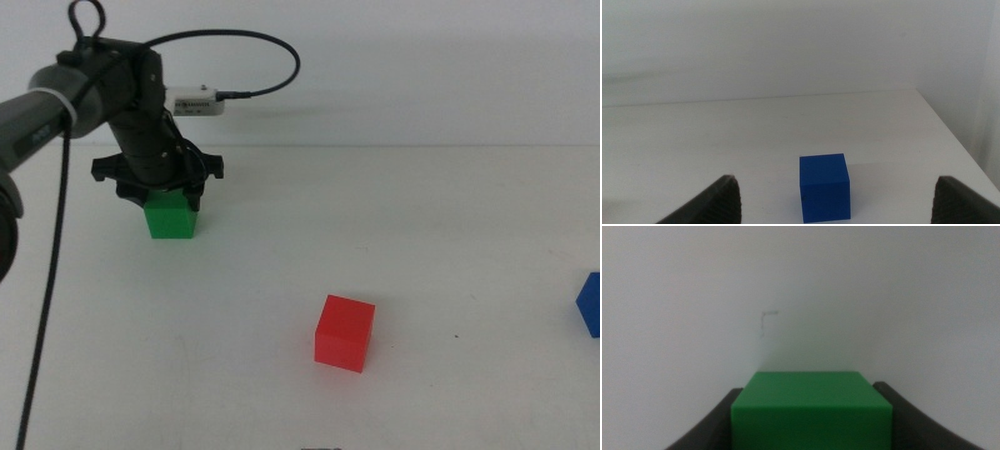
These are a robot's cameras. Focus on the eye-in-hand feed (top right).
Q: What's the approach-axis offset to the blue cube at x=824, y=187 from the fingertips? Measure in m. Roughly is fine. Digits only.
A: 0.17
